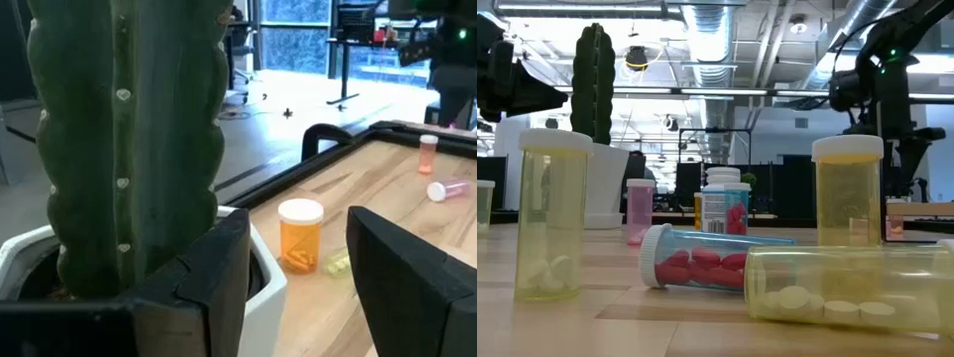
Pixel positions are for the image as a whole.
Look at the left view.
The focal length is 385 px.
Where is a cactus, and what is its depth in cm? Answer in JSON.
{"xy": [134, 97], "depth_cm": 12.2}
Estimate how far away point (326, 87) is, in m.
4.96
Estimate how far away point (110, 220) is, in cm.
15.7
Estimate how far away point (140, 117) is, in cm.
12.7
